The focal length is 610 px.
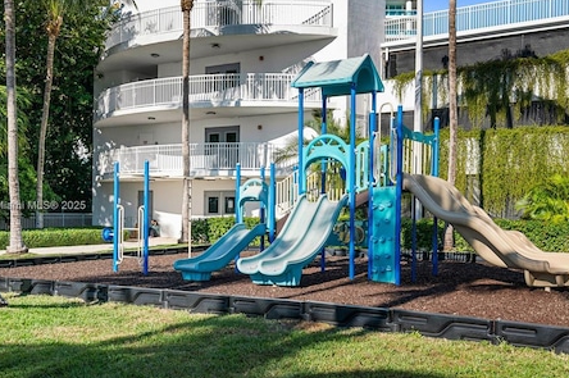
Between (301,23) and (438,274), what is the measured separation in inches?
629

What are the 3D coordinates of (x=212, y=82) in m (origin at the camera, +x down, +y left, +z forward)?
(-4.80, 3.24, 27.88)

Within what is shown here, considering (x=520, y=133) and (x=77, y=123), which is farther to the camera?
(x=77, y=123)

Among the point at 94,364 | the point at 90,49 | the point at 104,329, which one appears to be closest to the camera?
the point at 94,364

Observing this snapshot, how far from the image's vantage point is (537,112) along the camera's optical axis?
67.1ft

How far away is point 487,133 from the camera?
20329 millimetres

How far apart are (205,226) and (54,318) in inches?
587

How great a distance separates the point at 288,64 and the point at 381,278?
17.2m

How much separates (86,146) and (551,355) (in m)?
31.6

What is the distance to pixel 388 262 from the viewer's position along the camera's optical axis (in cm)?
1145

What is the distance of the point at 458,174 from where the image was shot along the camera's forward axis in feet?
67.8

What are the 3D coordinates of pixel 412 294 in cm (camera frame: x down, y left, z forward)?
(182, -221, 1030)

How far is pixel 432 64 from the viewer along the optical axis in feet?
76.0

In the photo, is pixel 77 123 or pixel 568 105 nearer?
pixel 568 105

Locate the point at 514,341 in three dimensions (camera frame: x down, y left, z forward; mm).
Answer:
(1741, -2625, 6693)

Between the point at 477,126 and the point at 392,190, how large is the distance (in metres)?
11.6

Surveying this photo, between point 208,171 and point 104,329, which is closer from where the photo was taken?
point 104,329

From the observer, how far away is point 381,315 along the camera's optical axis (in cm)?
765

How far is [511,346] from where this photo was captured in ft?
21.7

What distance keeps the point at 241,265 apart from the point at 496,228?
456 cm

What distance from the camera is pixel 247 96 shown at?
2636cm

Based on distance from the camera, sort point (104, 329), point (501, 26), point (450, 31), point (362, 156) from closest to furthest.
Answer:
point (104, 329) < point (362, 156) < point (450, 31) < point (501, 26)

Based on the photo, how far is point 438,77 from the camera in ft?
73.3
